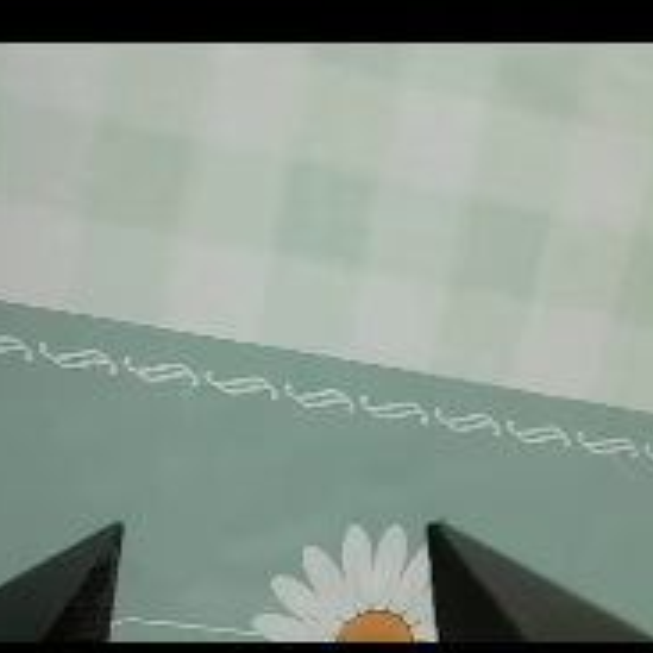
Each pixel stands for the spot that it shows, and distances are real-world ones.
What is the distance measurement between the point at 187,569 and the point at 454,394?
6.04 inches

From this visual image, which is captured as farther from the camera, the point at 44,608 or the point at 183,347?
the point at 183,347

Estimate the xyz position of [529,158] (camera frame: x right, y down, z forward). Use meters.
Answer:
(0.093, -0.077, 0.392)

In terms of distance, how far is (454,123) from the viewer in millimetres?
383

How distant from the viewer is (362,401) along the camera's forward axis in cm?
38.9

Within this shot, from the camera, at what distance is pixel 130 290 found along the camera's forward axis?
1.184ft

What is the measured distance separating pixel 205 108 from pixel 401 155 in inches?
3.55

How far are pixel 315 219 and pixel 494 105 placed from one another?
0.096m

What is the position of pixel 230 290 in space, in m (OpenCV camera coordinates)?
(-0.044, -0.016, 0.370)

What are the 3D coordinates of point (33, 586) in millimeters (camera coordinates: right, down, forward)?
(-54, 48, 146)

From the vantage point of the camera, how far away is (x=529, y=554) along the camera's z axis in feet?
1.364

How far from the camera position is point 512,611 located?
0.147m

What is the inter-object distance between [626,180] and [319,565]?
0.769 feet

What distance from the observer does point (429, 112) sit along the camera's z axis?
0.380m

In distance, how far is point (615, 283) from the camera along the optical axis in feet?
1.339

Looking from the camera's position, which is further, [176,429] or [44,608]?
[176,429]

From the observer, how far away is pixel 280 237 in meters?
0.372

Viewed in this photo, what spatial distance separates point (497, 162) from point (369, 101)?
0.218 ft

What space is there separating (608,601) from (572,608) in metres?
0.315

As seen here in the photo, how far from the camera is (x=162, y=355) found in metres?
0.367

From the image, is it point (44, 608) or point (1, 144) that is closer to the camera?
point (44, 608)
